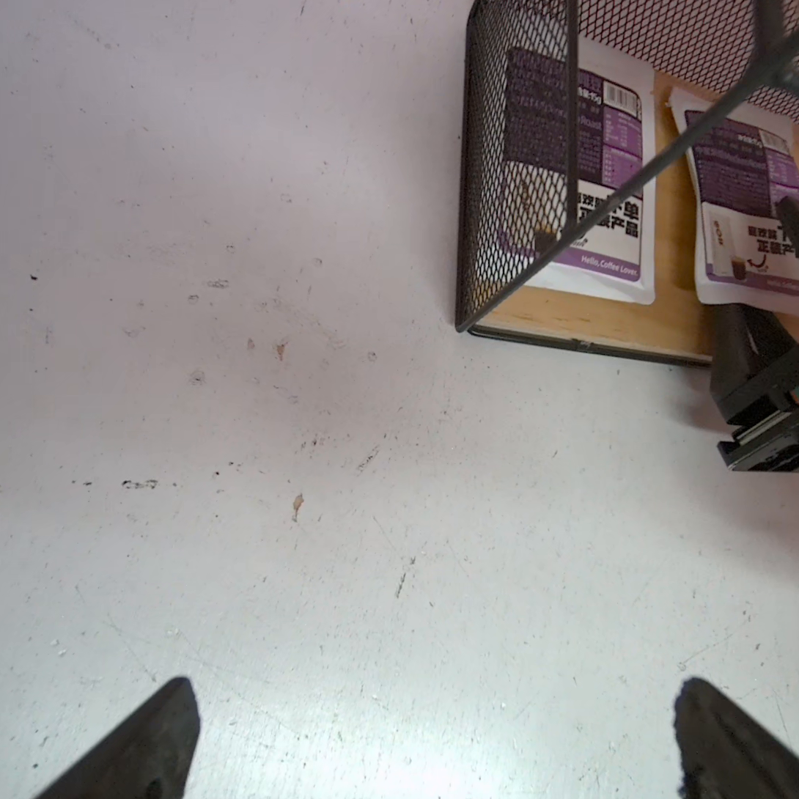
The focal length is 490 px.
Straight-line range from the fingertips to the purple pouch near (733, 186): 29.6 centimeters.
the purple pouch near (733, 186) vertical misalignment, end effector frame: Up by 7.8 centimeters.
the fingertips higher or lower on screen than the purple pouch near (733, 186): Lower.
